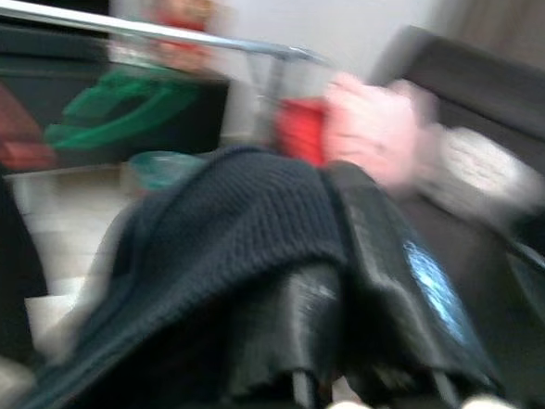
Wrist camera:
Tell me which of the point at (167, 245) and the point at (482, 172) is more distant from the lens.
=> the point at (482, 172)
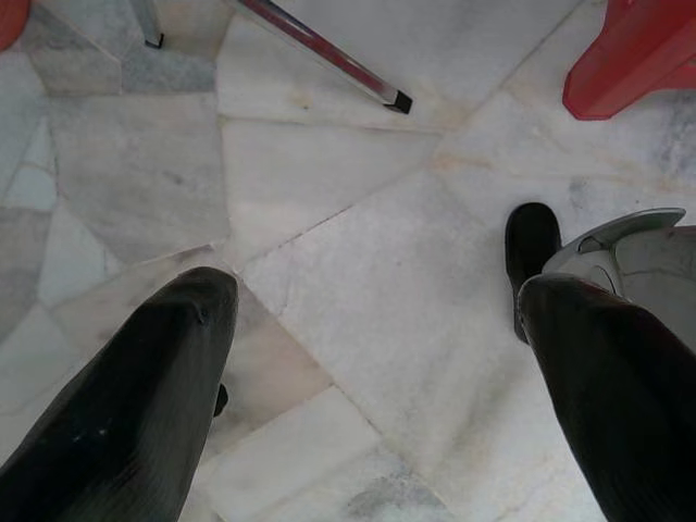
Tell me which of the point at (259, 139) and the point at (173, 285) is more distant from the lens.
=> the point at (259, 139)
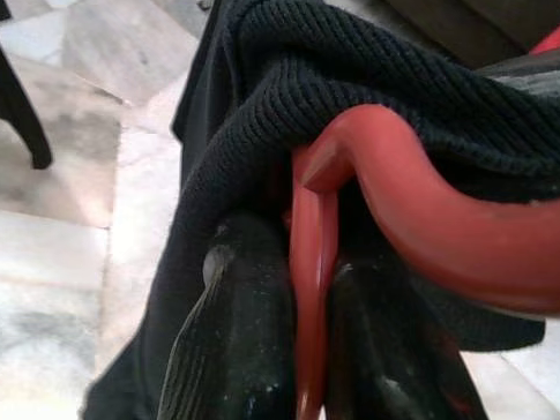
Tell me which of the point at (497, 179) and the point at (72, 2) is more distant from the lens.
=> the point at (72, 2)
